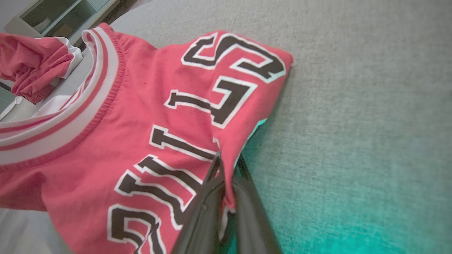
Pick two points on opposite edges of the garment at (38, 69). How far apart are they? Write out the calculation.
Physical size ≈ 12.2 cm
Opposite edges: (36, 102), (41, 38)
Apparent size = sqrt((41 - 36)^2 + (102 - 38)^2) = 64 px
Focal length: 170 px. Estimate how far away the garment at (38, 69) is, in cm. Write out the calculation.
Distance from the camera = focal length * physical size / apparent size = 170 * 12.2 / 64 = 32.4 cm
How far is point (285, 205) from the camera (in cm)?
8.3
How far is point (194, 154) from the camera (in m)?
0.100
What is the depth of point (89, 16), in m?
1.634
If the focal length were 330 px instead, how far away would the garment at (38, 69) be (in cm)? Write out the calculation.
Distance from the camera = focal length * physical size / apparent size = 330 * 12.2 / 64 = 62.9 cm
